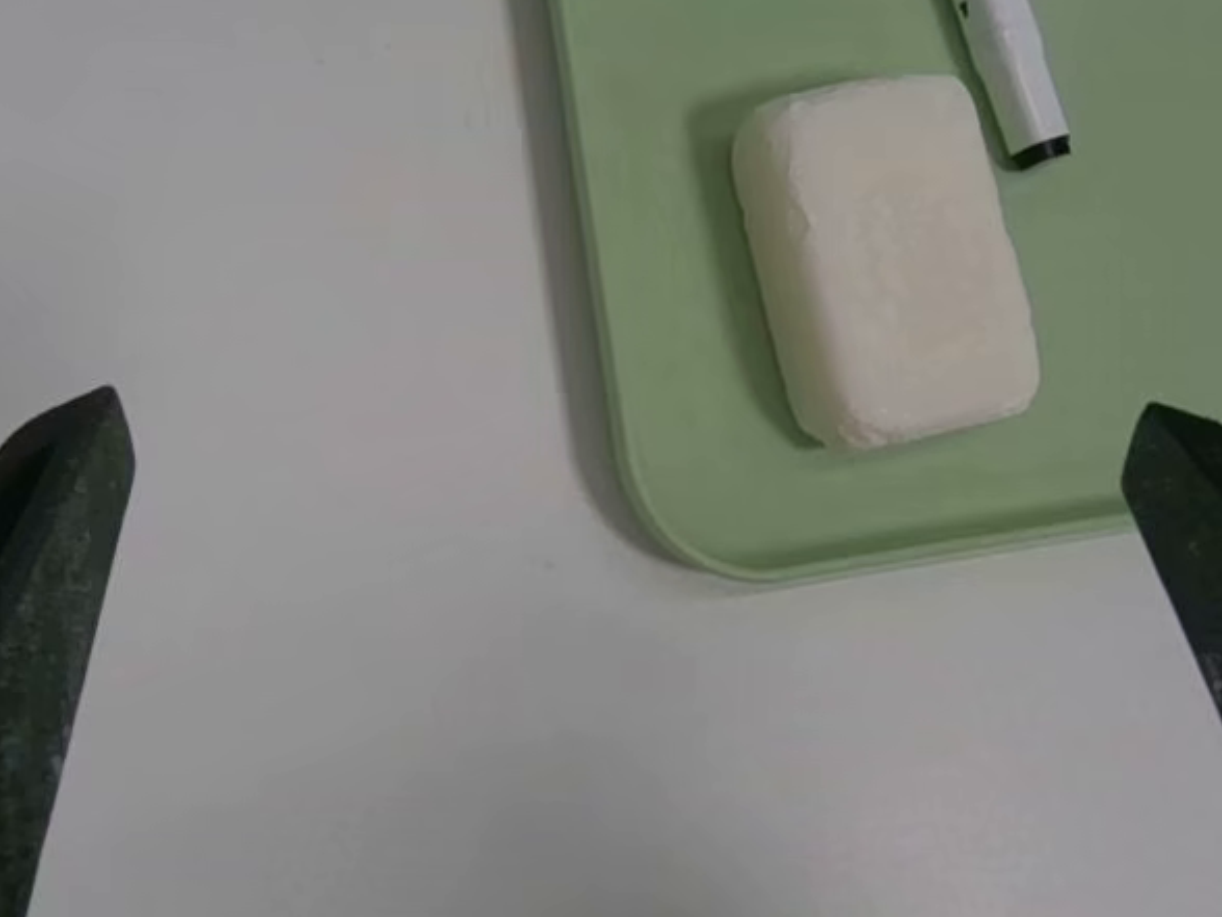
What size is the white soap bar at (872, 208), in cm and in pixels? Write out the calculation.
Actual size ≈ 8.5 cm
Edges: (843, 85), (928, 435)
Apparent size = sqrt((928 - 843)^2 + (435 - 85)^2) = 360 px
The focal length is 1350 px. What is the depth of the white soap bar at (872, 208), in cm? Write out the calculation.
Depth = focal length * actual size / apparent size = 1350 * 8.5 / 360 = 31.9 cm
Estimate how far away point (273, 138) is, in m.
0.302
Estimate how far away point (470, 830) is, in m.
0.299
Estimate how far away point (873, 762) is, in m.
0.330
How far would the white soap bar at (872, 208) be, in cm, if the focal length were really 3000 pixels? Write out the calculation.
Depth = focal length * actual size / apparent size = 3000 * 8.5 / 360 = 70.8 cm
